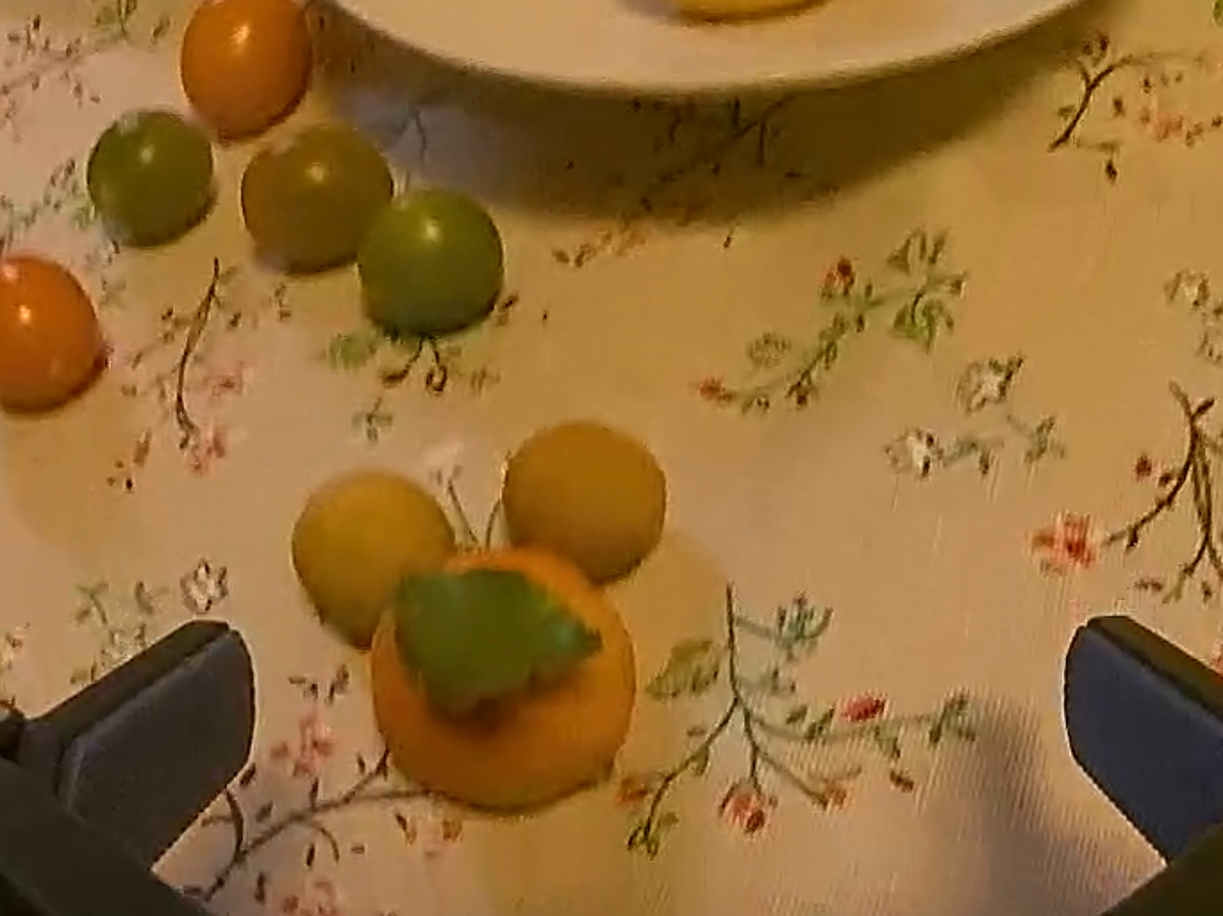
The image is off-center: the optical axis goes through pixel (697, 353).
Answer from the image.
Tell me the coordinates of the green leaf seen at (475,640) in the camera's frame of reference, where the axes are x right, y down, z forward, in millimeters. (-23, 39, 163)
